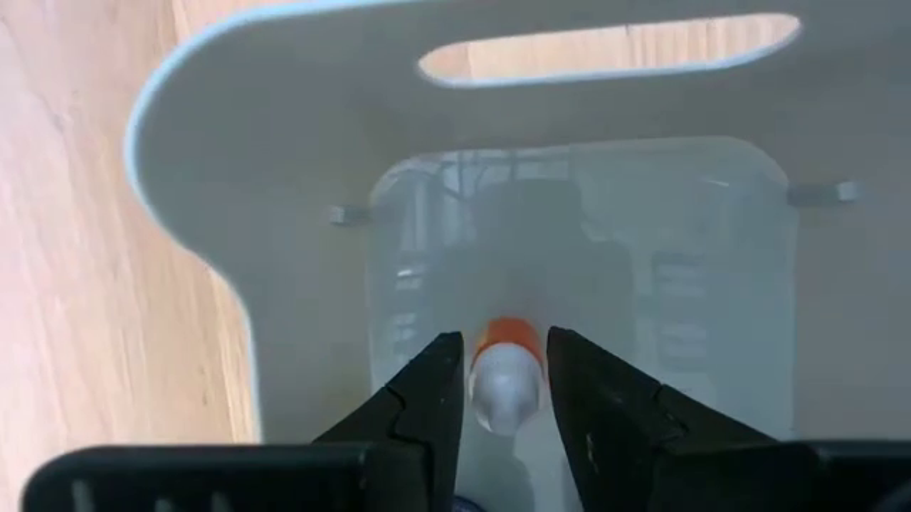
> How far is the small orange food coloring bottle at (507,373) from me, looking through this camera?
approximately 3.8 inches
